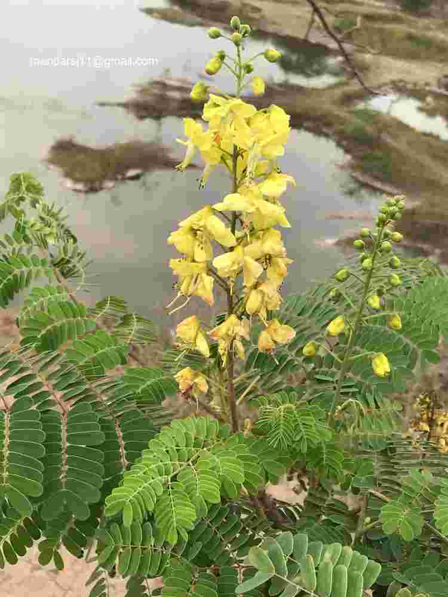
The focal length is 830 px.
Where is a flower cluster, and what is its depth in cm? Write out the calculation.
Location: (242, 217)
Edges: (224, 363), (236, 17)
Size in pixels = √((236 − 224)² + (363 − 17)²) = 346 px
Physical size ≈ 21.2 cm
Depth = focal length × physical size ÷ size in pixels = 830 × 21.2 ÷ 346 = 50.9 cm
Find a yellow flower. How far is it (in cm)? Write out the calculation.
Location: (210, 226)
Edges: (190, 215), (236, 241)
Size in pixels = √((236 − 190)² + (241 − 215)²) = 53 px
Physical size ≈ 3.2 cm
Depth = focal length × physical size ÷ size in pixels = 830 × 3.2 ÷ 53 = 50.1 cm
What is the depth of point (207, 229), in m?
0.51
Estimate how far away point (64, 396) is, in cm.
56.4
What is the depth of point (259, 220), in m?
0.50
